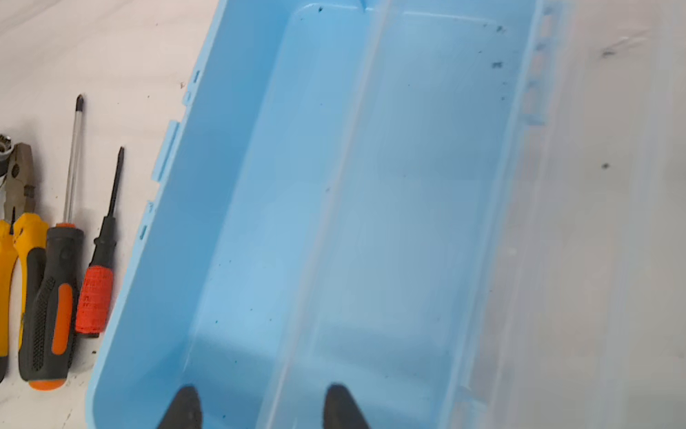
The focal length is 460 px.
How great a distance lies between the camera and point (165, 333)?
0.261 metres

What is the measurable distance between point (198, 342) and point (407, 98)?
0.183 m

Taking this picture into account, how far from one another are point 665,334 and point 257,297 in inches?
7.49

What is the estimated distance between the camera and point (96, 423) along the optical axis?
211 millimetres

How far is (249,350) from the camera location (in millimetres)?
271

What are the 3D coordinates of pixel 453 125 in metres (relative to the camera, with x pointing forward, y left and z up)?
(0.266, -0.057, 0.047)

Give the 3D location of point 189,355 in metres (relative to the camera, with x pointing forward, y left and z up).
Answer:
(0.277, 0.094, -0.078)

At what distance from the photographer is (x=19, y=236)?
30.1cm

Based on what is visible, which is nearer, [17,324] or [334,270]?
[334,270]

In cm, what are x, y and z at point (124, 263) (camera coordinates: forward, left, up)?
(30.2, 15.1, -3.2)

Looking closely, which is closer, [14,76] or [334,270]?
[334,270]

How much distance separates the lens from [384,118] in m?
0.275

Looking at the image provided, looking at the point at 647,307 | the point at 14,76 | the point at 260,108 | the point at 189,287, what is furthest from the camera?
the point at 14,76

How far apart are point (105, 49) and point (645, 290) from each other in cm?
37.2

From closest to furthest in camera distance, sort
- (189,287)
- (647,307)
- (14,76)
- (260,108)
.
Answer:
(647,307), (189,287), (260,108), (14,76)

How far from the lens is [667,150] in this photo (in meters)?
0.246

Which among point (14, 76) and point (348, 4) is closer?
point (348, 4)

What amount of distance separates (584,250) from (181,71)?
0.869 feet

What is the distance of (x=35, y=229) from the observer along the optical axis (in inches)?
12.08

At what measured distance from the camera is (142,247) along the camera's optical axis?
8.67 inches

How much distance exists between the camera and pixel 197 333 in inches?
10.98

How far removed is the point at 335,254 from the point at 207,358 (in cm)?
9.5

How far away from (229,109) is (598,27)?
0.200 metres
